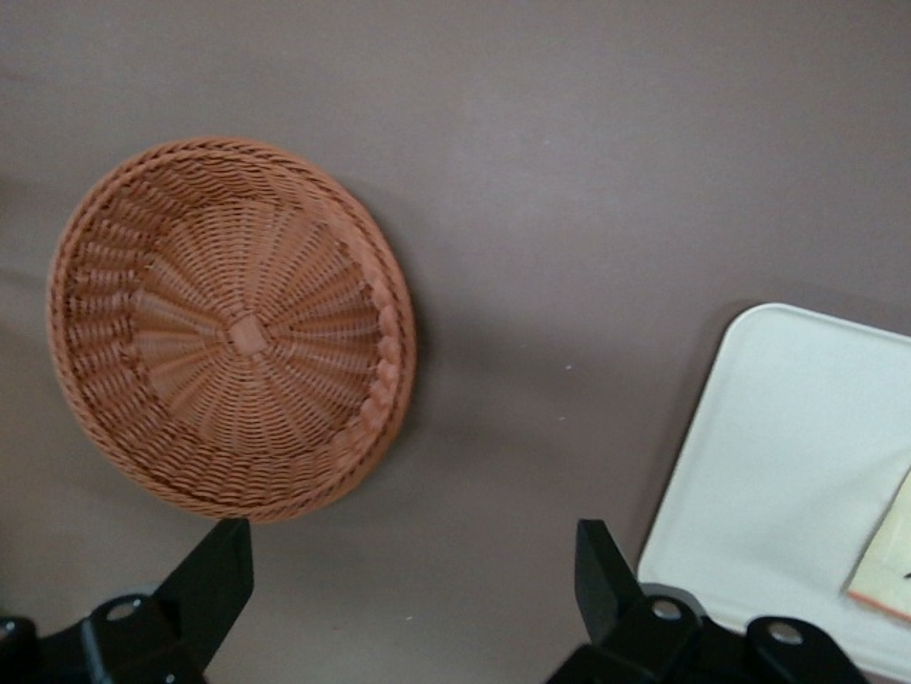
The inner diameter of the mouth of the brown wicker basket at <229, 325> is 27.2 cm.
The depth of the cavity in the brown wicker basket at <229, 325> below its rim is 4.2 cm.
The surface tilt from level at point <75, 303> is 61 deg.
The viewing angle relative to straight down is 13 deg.
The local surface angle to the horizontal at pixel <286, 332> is 3 deg.
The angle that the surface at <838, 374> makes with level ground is 1 deg.
